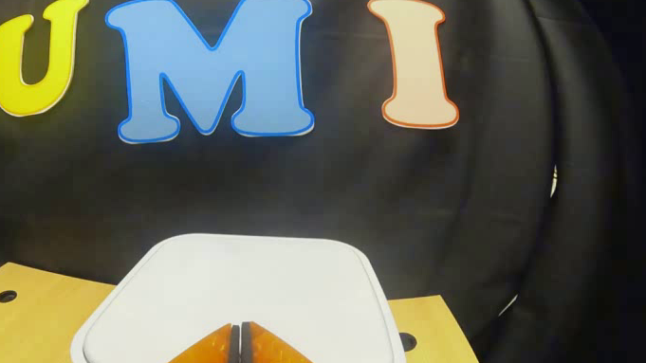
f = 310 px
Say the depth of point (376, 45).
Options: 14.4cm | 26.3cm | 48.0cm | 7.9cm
48.0cm
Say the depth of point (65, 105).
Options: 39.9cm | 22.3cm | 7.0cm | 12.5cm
39.9cm
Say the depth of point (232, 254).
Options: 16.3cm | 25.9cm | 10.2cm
25.9cm
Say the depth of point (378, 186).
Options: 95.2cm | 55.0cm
55.0cm
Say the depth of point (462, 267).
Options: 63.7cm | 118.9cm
63.7cm
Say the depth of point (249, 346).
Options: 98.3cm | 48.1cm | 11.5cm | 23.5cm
11.5cm
